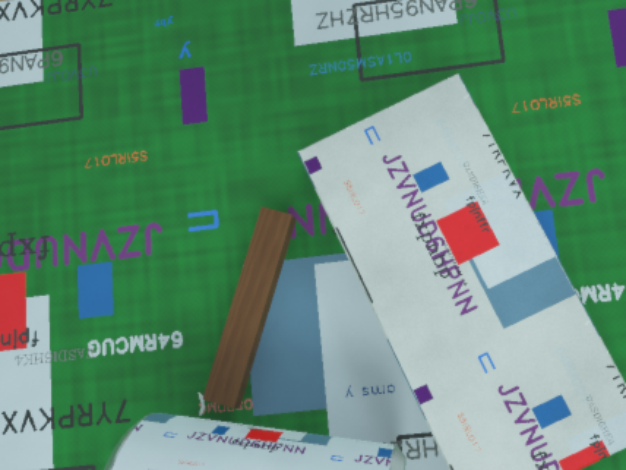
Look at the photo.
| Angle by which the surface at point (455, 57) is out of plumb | 90° |
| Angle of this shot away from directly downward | 17° |
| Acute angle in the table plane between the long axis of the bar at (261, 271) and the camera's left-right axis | 73° |
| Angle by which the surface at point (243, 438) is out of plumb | 24° |
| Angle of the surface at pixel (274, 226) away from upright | 90° |
